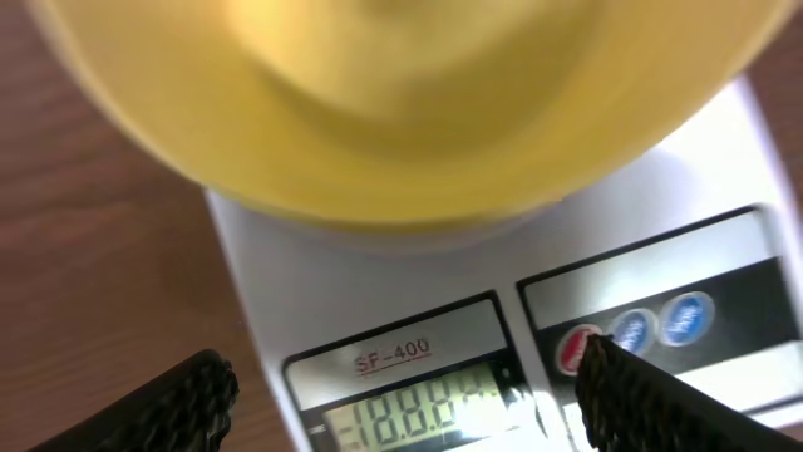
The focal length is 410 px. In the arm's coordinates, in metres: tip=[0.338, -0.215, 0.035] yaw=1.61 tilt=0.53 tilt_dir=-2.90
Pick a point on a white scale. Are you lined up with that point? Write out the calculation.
White scale: pixel (419, 334)
Where the gripper would land: (411, 350)
Gap right in the picture ≈ 0.002 m
Gap up in the picture ≈ 0.005 m
Picture right, in the arm's axes = (cos(yaw), sin(yaw)) = (cos(1.61), sin(1.61)) = (-0.039, 0.999)
Picture up, in the arm's axes = (-sin(yaw), cos(yaw)) = (-0.999, -0.039)
Move = gap right × picture right + gap up × picture up = 0.002 × (-0.039, 0.999) + 0.005 × (-0.999, -0.039) = (-0.005, 0.002) m
New position = tip + move = (0.338, -0.215) + (-0.005, 0.002) = (0.333, -0.213) m
Length of the move = √((-0.005)² + 0.002²) = 0.005 m
Lined up (within 0.02 m)? 0.005 < 0.02, so yes
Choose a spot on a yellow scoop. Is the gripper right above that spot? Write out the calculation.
Yellow scoop: pixel (366, 113)
Where the gripper would land: (411, 350)
Gap right in the picture ≈ -0.009 m
Gap up in the picture ≈ 0.061 m
Picture right, in the arm's axes = (cos(yaw), sin(yaw)) = (cos(1.61), sin(1.61)) = (-0.039, 0.999)
Picture up, in the arm's axes = (-sin(yaw), cos(yaw)) = (-0.999, -0.039)
Move = gap right × picture right + gap up × picture up = -0.009 × (-0.039, 0.999) + 0.061 × (-0.999, -0.039) = (-0.061, -0.011) m
New position = tip + move = (0.338, -0.215) + (-0.061, -0.011) = (0.277, -0.226) m
Length of the move = √((-0.061)² + (-0.011)²) = 0.062 m
Lined up (within 0.02 m)? 0.062 ≥ 0.02, so no
